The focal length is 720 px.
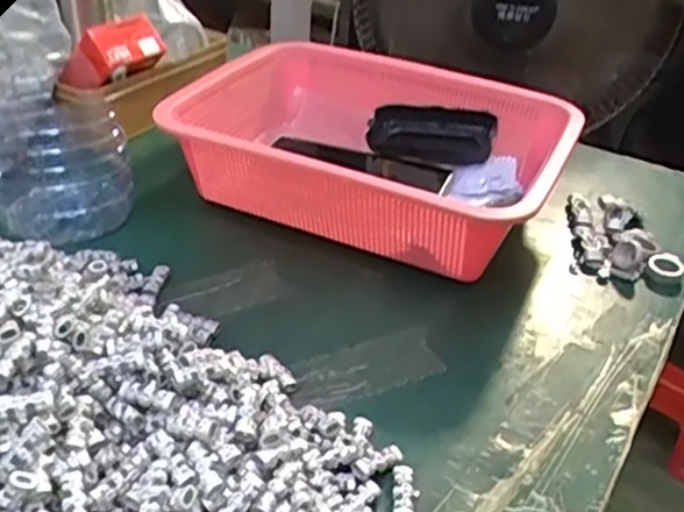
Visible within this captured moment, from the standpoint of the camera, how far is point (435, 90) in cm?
65.1

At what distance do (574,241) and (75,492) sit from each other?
416 mm

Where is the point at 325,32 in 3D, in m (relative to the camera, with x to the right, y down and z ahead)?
(-0.044, -0.591, 1.910)

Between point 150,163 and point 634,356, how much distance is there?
1.447ft

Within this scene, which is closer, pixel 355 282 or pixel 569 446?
pixel 569 446

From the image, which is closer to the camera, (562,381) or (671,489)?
(562,381)

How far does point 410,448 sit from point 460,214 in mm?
148

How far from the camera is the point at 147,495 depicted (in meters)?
0.33

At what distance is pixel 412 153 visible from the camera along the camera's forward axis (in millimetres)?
626

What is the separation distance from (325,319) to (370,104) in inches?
10.50

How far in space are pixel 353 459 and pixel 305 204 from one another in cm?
21.5

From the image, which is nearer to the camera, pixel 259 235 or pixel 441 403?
pixel 441 403

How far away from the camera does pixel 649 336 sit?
495 millimetres

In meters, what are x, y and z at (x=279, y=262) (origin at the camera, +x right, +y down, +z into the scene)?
(-0.047, 0.005, 0.543)

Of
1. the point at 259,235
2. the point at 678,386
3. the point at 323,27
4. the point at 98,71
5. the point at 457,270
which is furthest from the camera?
the point at 323,27

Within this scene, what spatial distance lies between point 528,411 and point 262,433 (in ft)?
0.54

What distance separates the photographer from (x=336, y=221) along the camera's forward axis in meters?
0.54

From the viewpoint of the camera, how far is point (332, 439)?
392 millimetres

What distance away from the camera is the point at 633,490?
4.104ft

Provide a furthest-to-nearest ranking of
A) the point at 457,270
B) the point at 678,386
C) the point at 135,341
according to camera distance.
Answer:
the point at 678,386 → the point at 457,270 → the point at 135,341

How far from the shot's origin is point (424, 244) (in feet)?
1.65

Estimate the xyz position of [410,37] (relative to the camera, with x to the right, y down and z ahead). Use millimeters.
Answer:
(95, -305, 1012)

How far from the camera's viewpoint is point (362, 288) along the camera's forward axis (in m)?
0.52
